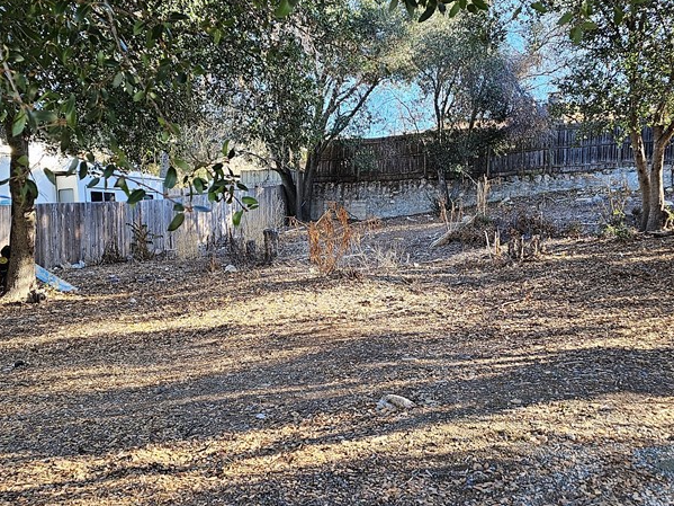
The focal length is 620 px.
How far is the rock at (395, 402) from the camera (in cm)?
393.6
